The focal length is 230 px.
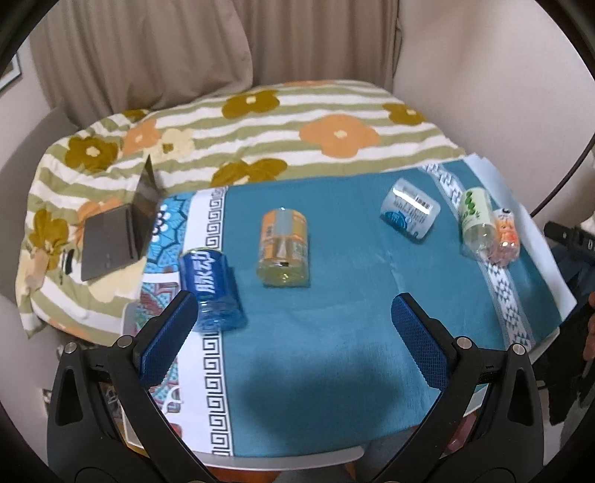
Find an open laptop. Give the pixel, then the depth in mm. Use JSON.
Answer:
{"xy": [119, 230], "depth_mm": 584}

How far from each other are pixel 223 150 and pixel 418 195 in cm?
69.0

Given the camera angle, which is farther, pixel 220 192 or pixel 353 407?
pixel 220 192

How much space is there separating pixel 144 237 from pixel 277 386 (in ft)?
1.908

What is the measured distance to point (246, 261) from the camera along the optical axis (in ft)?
1.006

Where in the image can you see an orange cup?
(505,236)

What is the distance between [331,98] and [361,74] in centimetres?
55.0

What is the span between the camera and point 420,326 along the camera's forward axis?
7.9 cm

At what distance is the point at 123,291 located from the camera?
465 millimetres

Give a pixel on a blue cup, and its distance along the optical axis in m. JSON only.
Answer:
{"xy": [210, 288], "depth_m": 0.224}

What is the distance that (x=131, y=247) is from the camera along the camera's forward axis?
0.549m

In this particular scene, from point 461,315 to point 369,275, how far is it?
15.5 centimetres

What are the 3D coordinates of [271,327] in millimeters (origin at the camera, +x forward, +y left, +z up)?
(254, 29, -119)

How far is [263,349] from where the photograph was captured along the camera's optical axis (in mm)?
239

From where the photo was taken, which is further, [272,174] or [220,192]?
[272,174]

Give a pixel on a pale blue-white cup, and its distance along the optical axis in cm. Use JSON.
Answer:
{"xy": [409, 210], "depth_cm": 28.7}

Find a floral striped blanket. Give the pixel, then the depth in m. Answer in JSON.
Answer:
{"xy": [260, 130], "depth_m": 0.813}

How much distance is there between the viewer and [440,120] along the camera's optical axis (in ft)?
3.052

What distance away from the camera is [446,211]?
34.6 cm

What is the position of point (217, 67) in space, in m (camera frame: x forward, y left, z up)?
(0.977, 0.426, 0.874)

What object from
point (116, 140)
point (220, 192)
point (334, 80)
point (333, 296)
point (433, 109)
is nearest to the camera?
point (333, 296)

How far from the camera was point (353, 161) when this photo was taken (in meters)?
0.704

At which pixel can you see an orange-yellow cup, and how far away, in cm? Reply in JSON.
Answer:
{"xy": [285, 247], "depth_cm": 25.1}
